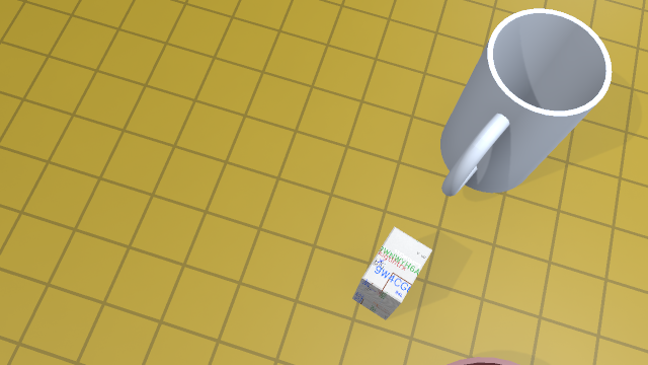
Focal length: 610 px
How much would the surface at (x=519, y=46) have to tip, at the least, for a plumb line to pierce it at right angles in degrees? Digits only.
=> 90
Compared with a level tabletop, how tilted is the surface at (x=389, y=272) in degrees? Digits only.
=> 0
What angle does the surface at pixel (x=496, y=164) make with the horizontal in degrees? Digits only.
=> 90
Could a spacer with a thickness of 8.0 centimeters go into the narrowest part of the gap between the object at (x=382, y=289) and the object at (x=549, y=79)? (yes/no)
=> no
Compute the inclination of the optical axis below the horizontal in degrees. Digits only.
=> 68
